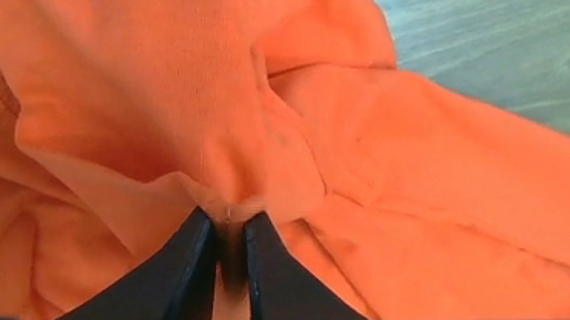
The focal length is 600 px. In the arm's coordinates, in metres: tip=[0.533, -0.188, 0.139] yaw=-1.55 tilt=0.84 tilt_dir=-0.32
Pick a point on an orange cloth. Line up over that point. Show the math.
Orange cloth: pixel (160, 71)
Spot straight below the gripper: (228, 216)
Gap right in the picture ≈ -0.012 m
Gap up in the picture ≈ 0.036 m
Picture right, in the arm's axes = (cos(yaw), sin(yaw)) = (cos(-1.55), sin(-1.55)) = (0.021, -1.000)
Picture up, in the arm's axes = (-sin(yaw), cos(yaw)) = (1.000, 0.021)
Move = gap right × picture right + gap up × picture up = -0.012 × (0.021, -1.000) + 0.036 × (1.000, 0.021) = (0.036, 0.013) m
Target = tip + move = (0.533, -0.188) + (0.036, 0.013) = (0.569, -0.175) m
Distance to move = √(0.036² + 0.013²) = 0.038 m
Already lined up (within 0.02 m)? 0.038 ≥ 0.02, so no
